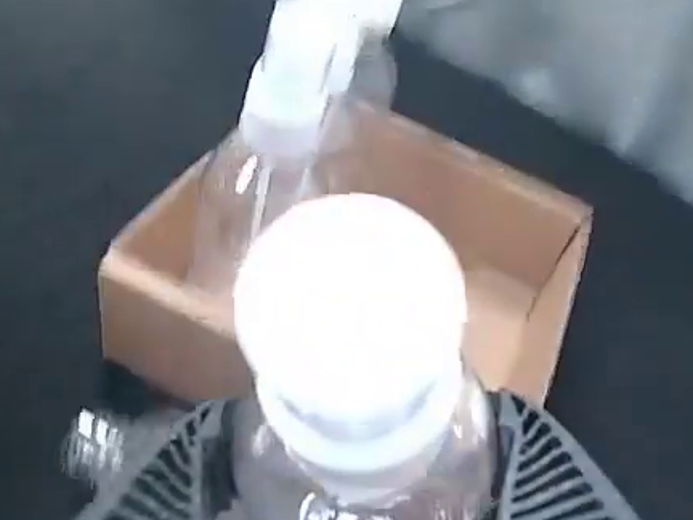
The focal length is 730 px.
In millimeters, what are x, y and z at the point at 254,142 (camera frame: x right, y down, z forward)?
(-27, -35, 217)

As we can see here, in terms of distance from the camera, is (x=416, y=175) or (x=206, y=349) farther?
(x=416, y=175)

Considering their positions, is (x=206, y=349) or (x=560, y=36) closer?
(x=206, y=349)

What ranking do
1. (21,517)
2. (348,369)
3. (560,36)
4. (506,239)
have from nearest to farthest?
(348,369) < (21,517) < (506,239) < (560,36)

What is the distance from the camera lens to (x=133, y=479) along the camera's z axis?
0.334 feet

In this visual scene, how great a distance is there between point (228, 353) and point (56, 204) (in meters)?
0.123

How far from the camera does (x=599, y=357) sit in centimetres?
32.9

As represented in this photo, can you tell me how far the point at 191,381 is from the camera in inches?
10.68

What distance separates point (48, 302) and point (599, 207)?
0.946 feet

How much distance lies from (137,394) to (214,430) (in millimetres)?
165

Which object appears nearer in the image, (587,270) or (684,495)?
(684,495)

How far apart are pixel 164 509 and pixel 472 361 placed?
0.227 metres

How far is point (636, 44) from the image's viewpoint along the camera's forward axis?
0.449m

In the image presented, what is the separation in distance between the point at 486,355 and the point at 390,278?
242 millimetres

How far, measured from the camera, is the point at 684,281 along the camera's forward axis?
38.0 cm

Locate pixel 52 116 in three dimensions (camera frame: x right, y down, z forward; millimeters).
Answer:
(-140, -68, 355)

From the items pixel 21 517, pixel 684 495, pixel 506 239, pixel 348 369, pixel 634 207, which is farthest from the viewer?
pixel 634 207

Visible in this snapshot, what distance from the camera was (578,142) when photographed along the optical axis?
0.447 m

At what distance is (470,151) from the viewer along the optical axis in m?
0.414

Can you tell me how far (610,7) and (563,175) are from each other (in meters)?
0.113

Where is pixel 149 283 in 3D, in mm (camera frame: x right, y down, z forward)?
(-65, 8, 245)

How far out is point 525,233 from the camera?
33.2cm

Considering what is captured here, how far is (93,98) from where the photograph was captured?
371 mm
